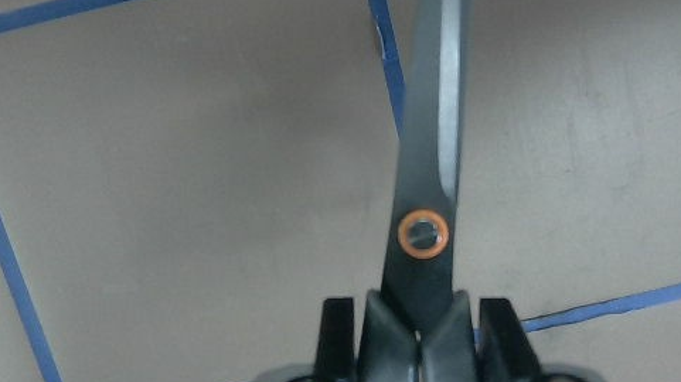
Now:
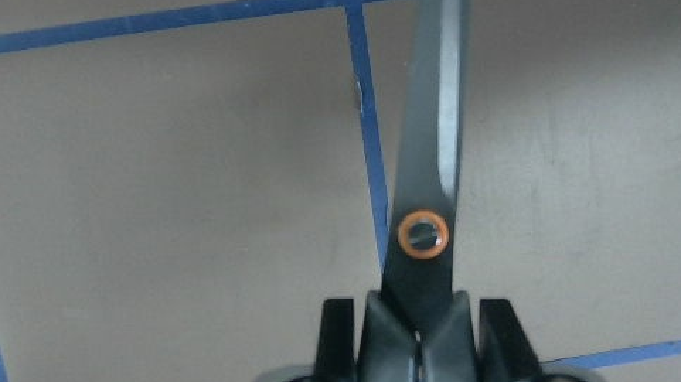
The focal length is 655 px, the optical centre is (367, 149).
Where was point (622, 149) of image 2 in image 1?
[659, 73]
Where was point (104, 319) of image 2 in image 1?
[142, 291]
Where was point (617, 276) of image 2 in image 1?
[665, 208]
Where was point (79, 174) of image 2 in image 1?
[104, 146]
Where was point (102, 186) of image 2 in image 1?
[128, 156]
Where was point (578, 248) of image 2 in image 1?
[621, 181]
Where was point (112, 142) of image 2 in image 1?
[134, 110]
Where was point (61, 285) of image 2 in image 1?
[96, 259]
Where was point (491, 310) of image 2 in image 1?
on the gripper
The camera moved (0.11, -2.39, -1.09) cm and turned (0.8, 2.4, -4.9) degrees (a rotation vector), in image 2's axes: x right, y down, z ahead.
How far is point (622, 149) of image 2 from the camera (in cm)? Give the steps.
Same point in image 1: (659, 73)
Lens distortion: small
With the camera's turn undone = (659, 73) rotated by (-0.8, -2.4, 4.9) degrees = (631, 107)
Shift in y = 107 − 149 = -42 px
Pixels from centre = 107 − 149 = -42 px
Depth = (focal length × move down − pixels from centre × move ahead) ÷ shift = (655 × (-2.39) − (-42) × (-1.09)) ÷ (-42) = (-1565.45 − 45.78) ÷ (-42) = -1611.23 ÷ (-42) = 38.4 cm
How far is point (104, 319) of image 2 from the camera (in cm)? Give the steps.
Same point in image 1: (142, 291)
Lens distortion: small
With the camera's turn undone = (142, 291) rotated by (-0.8, -2.4, 4.9) degrees = (98, 282)
Shift in y = 282 − 319 = -37 px
Pixels from centre = 282 − 149 = 133 px
Depth = (focal length × move down − pixels from centre × move ahead) ÷ shift = (655 × (-2.39) − 133 × (-1.09)) ÷ (-37) = (-1565.45 − (-144.97)) ÷ (-37) = -1420.48 ÷ (-37) = 38.4 cm
